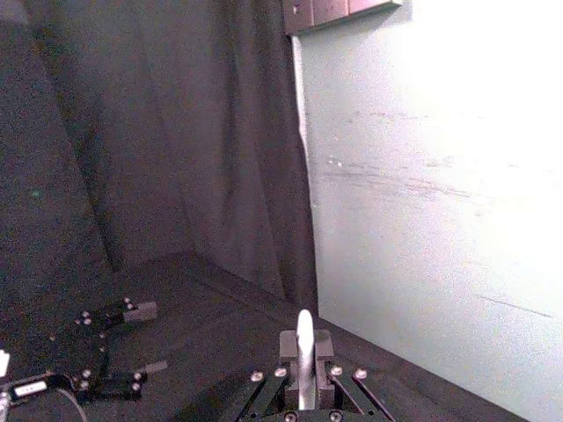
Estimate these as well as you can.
Q: Quick one: depth of point 310,250?
A: 918mm
Q: Estimate, in the real 3D scene, the distance from point 215,174 to point 310,250.
A: 315mm
Q: Pick the nearer of point 172,315 and point 215,174.
A: point 172,315
Q: At what distance from the camera does point 331,241 appear?
A: 901mm
